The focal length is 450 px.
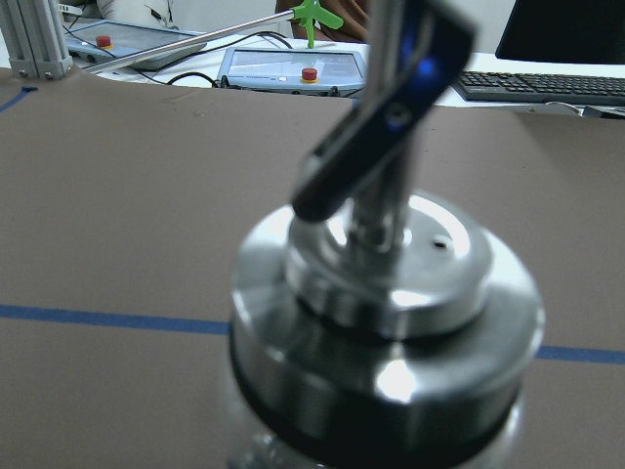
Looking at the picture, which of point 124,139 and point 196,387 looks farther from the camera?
point 124,139

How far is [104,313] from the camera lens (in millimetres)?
280

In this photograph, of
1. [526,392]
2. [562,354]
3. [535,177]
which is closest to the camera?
[526,392]

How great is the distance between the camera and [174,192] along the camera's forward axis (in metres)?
0.391

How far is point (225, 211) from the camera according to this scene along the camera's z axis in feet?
1.230

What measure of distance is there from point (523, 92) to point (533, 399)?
0.806 meters

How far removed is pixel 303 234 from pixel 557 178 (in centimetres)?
41.1

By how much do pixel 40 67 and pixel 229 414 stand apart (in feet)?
1.729

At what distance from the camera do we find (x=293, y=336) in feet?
0.400

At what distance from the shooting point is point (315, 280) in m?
0.121

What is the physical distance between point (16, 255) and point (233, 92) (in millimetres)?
351

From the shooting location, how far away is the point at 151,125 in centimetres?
49.3

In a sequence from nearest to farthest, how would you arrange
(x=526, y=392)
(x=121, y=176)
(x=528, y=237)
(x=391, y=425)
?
(x=391, y=425), (x=526, y=392), (x=528, y=237), (x=121, y=176)

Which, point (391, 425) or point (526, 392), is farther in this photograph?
point (526, 392)

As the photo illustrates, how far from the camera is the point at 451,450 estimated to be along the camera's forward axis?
126 mm

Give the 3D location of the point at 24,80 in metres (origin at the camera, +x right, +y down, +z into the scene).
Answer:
(-0.360, -0.190, 0.561)

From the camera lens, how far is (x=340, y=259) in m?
0.124

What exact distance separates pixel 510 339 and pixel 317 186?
0.227 feet

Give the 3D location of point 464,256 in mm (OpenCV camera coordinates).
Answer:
(43, 7, 128)

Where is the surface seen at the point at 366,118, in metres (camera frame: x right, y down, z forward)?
(0.012, -0.026, 0.104)

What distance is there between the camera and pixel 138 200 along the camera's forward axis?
0.379 metres

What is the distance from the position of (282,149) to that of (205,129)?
0.312 feet
